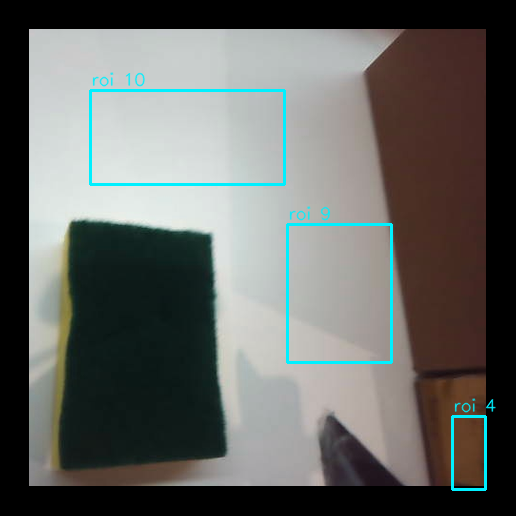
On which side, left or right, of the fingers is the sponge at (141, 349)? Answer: left
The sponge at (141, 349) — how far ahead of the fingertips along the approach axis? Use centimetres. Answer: 7.9 cm
